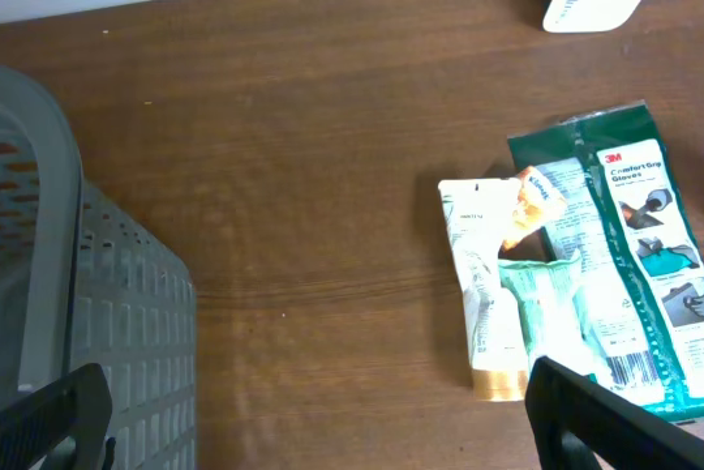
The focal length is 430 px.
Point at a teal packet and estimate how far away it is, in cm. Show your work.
Position in the image: (651, 306)
Endpoints: (580, 117), (688, 418)
Size in the image = √((688 - 580)² + (418 - 117)²) = 320 px
Actual size ≈ 30.6 cm
Depth = focal length × actual size / size in the image = 430 × 30.6 / 320 = 41.1 cm
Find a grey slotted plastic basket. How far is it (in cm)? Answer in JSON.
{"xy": [34, 268], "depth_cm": 17.2}
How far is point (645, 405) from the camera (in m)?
0.38
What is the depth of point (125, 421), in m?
0.26
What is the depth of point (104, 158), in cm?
50.4
